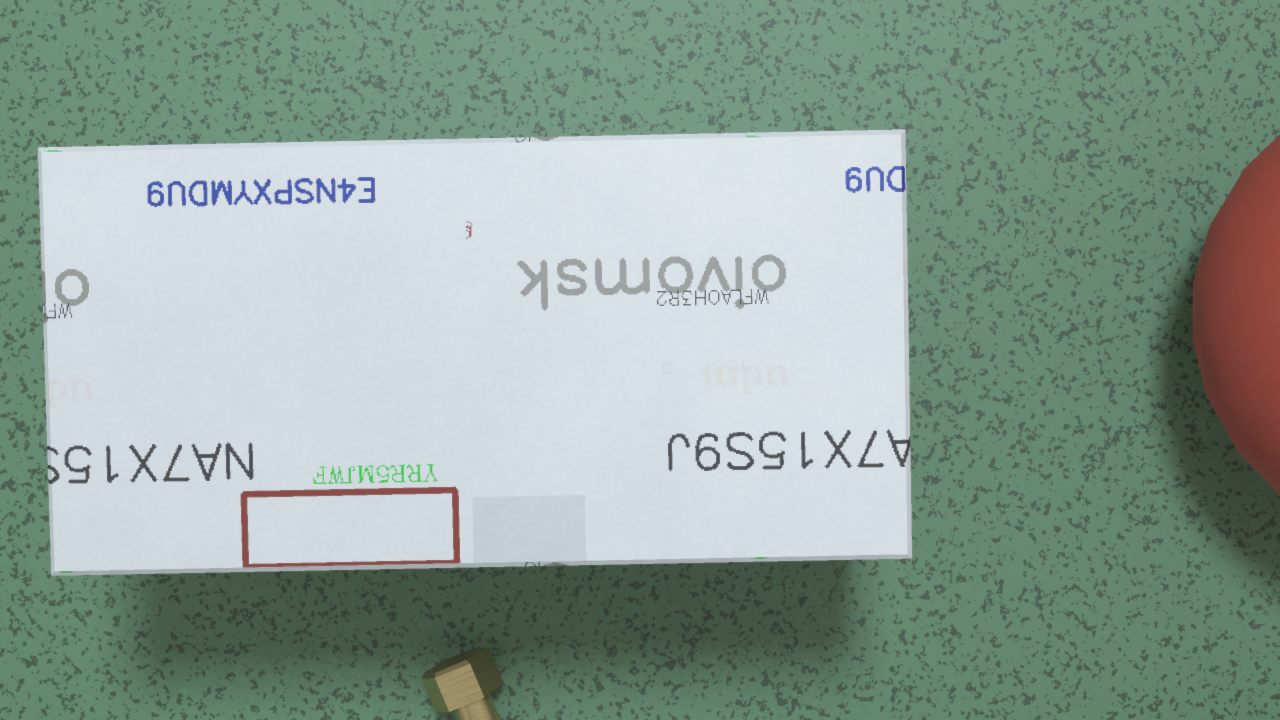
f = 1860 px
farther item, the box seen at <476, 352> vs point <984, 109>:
point <984, 109>
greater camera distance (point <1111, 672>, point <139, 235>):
point <1111, 672>
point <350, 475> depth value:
286mm
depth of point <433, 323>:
285mm
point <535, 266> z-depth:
285mm
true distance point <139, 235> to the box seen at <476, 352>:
54mm
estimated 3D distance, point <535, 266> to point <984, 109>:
119mm
